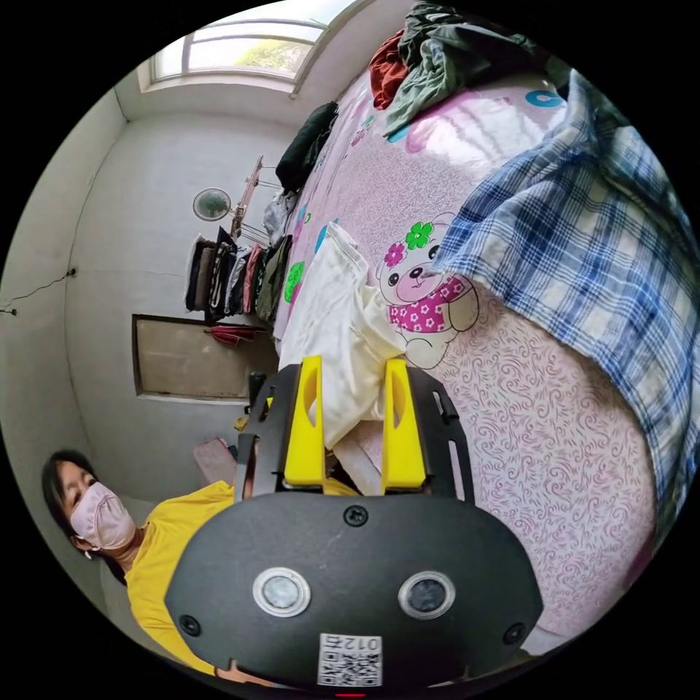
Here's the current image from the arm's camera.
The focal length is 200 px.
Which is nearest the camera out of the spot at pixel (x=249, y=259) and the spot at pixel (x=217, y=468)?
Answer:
spot at pixel (x=249, y=259)
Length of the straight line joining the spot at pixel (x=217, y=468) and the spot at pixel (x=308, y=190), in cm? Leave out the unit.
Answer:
291.3
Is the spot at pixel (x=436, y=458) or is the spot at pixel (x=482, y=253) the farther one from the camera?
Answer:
spot at pixel (x=482, y=253)
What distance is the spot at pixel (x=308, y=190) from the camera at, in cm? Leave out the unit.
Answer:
87.1
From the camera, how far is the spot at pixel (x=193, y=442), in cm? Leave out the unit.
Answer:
236.9
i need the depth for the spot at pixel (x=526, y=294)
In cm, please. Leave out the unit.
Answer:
10.6
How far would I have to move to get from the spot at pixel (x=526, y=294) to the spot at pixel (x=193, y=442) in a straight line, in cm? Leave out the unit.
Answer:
356.6
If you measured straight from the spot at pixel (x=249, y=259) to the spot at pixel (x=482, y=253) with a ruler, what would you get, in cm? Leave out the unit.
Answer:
132.5
